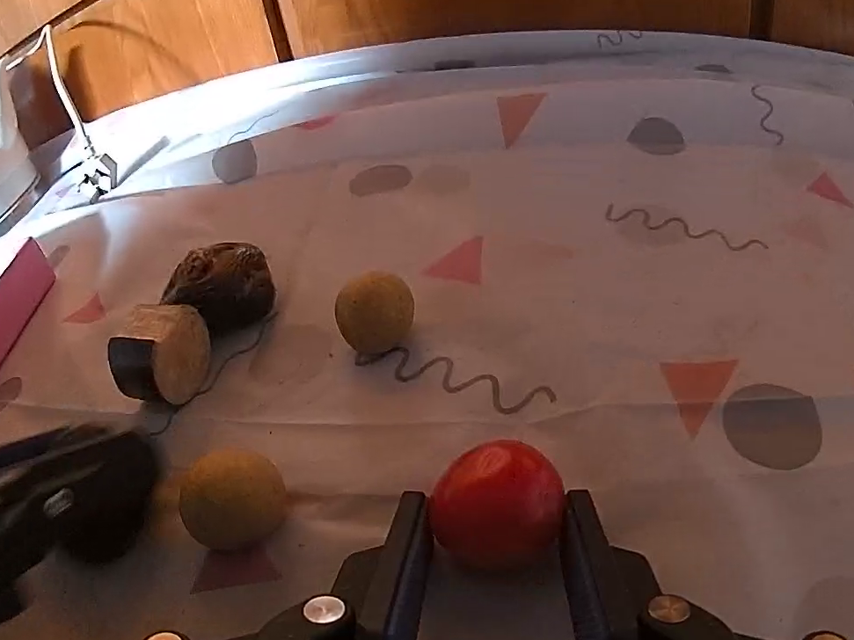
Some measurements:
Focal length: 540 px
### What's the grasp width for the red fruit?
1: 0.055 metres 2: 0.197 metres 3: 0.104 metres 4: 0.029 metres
4

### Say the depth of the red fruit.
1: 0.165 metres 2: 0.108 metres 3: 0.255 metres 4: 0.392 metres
2

